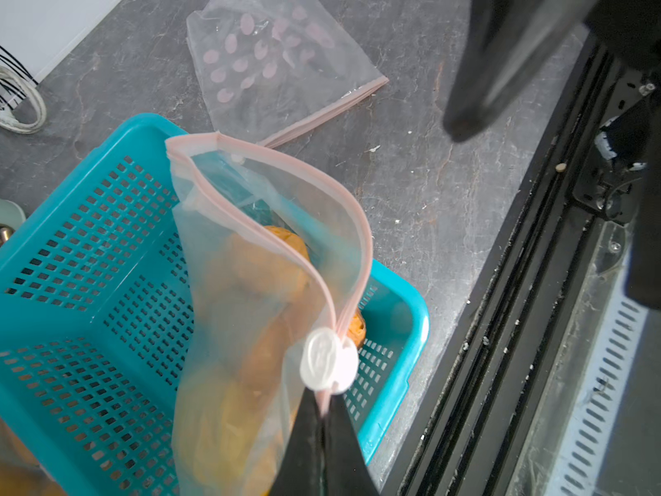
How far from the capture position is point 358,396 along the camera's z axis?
237 mm

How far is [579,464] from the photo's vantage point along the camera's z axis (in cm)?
28.5

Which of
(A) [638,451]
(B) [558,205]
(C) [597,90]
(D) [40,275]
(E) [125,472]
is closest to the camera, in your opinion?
(E) [125,472]

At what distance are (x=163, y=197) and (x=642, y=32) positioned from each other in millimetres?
390

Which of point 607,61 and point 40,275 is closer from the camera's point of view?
point 40,275

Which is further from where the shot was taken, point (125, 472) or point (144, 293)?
point (144, 293)

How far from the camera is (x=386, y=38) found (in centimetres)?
44.1

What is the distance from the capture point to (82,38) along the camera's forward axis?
1.486 ft

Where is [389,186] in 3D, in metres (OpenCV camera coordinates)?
(0.078, -0.076, 0.372)

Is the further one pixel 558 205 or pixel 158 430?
pixel 558 205

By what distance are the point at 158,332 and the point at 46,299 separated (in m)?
0.109

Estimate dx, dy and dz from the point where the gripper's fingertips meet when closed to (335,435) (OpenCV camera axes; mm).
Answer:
(4, -6, -24)

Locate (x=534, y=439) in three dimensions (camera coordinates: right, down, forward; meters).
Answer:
(0.210, 0.185, 0.292)

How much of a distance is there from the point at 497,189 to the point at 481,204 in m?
0.030

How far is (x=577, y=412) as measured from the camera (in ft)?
0.977

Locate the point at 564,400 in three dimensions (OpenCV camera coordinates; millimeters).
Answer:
(247, 151, 301)

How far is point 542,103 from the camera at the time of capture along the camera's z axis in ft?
1.318

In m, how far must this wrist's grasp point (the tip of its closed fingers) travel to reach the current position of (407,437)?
0.258

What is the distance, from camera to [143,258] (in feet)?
1.123

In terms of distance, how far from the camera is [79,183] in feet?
0.855

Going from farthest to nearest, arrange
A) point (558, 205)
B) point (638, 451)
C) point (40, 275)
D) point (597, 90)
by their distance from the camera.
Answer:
point (597, 90), point (558, 205), point (638, 451), point (40, 275)

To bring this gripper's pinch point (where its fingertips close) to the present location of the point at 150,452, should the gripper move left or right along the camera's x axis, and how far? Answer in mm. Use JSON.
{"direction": "left", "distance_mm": 160}

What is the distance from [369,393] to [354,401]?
22 mm

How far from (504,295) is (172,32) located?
0.620 meters

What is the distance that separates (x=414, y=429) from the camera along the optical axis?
29.8 centimetres

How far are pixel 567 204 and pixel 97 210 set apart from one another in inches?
21.79

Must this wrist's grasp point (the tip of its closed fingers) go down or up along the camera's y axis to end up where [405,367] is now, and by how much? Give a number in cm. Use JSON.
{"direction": "down", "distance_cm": 3.5}
